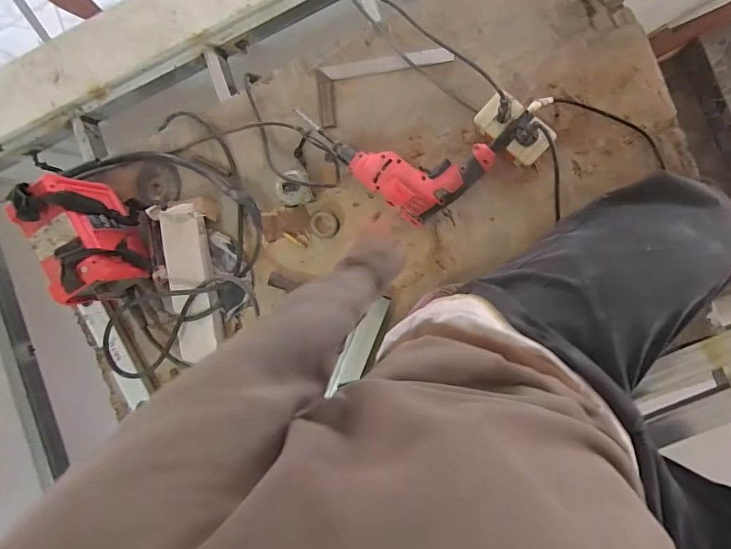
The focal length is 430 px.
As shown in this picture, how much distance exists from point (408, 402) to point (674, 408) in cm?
67.5

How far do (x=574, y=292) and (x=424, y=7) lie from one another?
55.5 cm

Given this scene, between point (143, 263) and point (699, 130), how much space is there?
2379 mm

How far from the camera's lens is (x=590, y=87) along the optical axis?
2.224ft

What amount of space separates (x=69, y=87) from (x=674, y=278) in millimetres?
1117

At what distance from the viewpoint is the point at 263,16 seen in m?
0.817

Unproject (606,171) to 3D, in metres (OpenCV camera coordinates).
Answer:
(0.400, -0.170, 0.691)

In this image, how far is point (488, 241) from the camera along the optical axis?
727mm

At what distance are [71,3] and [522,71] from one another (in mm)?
1374

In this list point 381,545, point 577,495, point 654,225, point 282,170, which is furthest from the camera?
point 282,170

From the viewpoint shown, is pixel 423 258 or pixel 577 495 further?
pixel 423 258

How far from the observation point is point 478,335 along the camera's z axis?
1.430 feet

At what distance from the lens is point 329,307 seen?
1.508 feet

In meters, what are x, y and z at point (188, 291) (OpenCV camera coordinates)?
(-0.302, 0.028, 0.762)

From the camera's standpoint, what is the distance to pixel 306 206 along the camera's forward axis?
781mm

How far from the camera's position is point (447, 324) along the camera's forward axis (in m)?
0.450

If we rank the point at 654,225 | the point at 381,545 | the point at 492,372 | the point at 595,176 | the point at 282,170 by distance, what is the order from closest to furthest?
the point at 381,545 → the point at 492,372 → the point at 654,225 → the point at 595,176 → the point at 282,170

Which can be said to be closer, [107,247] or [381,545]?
[381,545]

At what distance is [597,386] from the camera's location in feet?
1.433

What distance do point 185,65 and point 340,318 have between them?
0.680 m

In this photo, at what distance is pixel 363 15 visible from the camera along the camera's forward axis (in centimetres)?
75.1

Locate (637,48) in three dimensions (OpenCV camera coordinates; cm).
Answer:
(42.9, -35.5, 65.0)

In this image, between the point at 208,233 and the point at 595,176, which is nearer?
the point at 595,176
